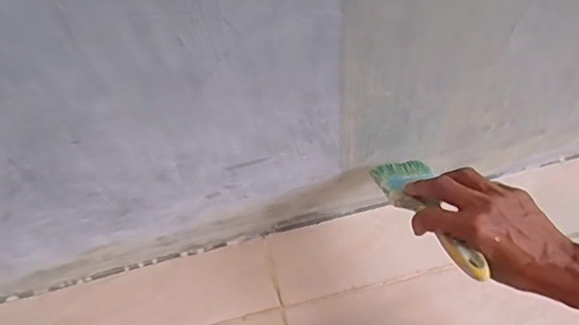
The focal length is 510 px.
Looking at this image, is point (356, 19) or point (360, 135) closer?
point (356, 19)

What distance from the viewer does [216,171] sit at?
0.544 m

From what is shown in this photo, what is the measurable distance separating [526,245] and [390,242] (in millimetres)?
238

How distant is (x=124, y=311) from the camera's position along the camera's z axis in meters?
0.637

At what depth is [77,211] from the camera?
21.25 inches

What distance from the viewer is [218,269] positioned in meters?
0.656

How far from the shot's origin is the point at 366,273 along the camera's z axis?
2.083 ft

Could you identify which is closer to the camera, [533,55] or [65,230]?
[533,55]

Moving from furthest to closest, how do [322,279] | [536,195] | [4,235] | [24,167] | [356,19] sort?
[536,195]
[322,279]
[4,235]
[24,167]
[356,19]

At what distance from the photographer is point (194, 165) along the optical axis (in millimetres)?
525

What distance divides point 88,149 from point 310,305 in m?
0.316

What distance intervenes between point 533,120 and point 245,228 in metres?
0.377

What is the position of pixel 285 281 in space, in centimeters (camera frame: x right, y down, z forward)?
(-0.5, 14.7, 63.4)

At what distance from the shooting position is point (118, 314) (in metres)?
0.635

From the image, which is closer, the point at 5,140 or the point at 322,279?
the point at 5,140

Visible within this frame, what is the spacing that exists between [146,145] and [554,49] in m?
0.408

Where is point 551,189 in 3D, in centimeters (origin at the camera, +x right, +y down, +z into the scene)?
(35.8, 3.6, 70.0)

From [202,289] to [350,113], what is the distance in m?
0.302

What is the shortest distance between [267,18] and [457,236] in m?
0.246

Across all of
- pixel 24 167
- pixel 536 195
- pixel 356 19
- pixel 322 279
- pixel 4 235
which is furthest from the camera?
pixel 536 195

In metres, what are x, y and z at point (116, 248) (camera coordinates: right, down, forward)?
(-0.210, 0.104, 0.621)

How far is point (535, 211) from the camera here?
449 mm

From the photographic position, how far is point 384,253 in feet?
2.124
